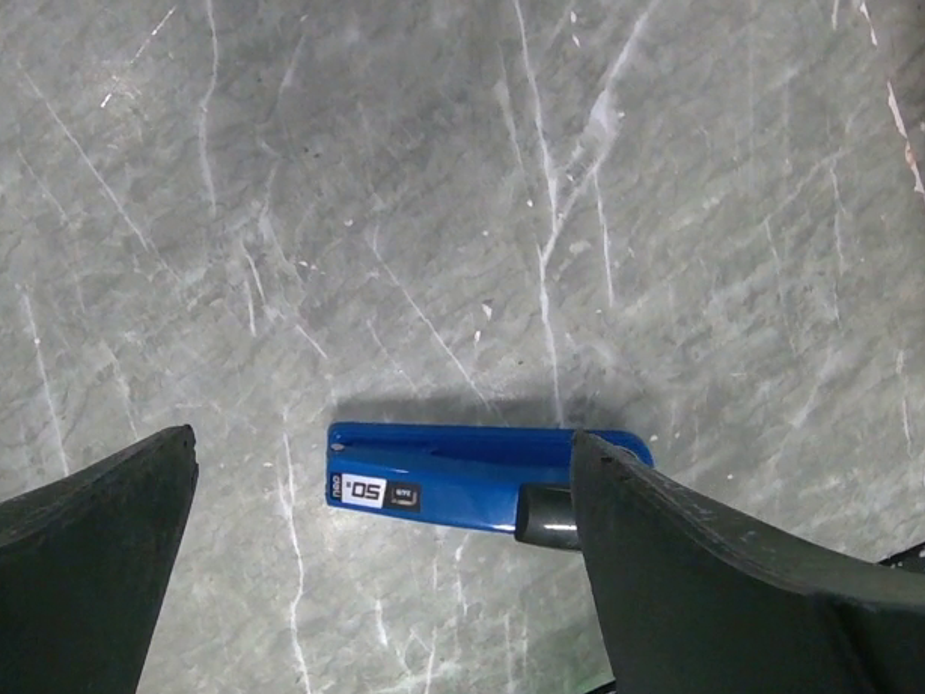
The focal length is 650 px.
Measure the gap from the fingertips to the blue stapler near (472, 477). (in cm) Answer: 12.2 cm
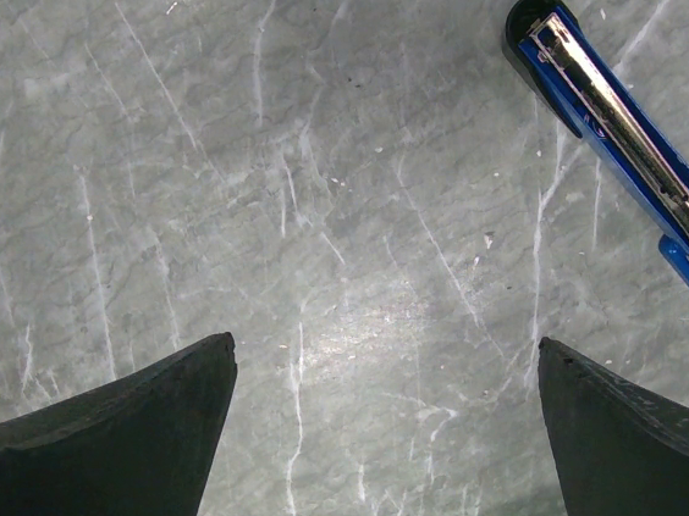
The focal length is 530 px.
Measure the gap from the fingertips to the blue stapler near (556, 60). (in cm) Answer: 15.2 cm
